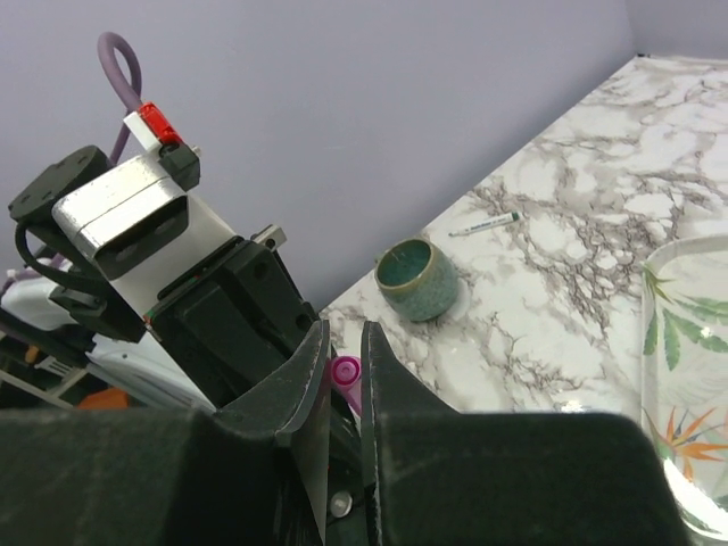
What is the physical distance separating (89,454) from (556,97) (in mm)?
887

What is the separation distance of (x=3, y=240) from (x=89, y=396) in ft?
6.601

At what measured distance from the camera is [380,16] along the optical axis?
0.616 meters

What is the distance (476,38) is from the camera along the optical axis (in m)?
0.677

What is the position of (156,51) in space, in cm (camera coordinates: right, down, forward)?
(-26.1, -27.7, 54.8)

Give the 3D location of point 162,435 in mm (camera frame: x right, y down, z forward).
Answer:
(-16, 12, 35)

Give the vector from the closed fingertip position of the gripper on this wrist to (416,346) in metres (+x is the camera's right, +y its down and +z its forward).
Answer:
(0.075, 0.079, 0.471)

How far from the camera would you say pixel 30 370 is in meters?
2.144

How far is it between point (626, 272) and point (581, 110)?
36.1 centimetres

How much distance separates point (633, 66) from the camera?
2.451 ft

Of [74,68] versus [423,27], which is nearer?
[74,68]

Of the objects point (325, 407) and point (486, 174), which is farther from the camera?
point (486, 174)

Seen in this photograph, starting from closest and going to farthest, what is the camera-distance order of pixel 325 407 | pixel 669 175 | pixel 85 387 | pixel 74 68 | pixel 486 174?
pixel 325 407
pixel 74 68
pixel 669 175
pixel 486 174
pixel 85 387

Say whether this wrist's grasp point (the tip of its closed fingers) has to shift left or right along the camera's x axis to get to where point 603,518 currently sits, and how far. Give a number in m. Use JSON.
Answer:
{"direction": "right", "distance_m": 0.022}

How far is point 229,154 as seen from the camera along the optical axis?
64.0cm

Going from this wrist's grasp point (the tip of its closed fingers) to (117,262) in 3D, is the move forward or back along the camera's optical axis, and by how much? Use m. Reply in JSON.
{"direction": "forward", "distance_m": 0.026}

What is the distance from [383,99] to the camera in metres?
0.677

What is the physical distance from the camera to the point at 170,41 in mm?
547

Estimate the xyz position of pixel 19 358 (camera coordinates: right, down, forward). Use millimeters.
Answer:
(-1664, 400, 2116)

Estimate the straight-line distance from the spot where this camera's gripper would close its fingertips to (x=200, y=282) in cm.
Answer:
8.6

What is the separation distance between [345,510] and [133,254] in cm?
44.1

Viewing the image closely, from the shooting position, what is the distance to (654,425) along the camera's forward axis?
39.7 cm

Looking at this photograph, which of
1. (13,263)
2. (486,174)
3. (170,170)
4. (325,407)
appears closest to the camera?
(325,407)

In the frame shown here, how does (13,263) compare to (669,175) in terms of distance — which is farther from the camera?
(13,263)

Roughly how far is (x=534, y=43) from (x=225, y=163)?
0.524 m

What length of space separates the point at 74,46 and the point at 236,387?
0.522 m

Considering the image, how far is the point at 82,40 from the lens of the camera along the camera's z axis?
517 mm
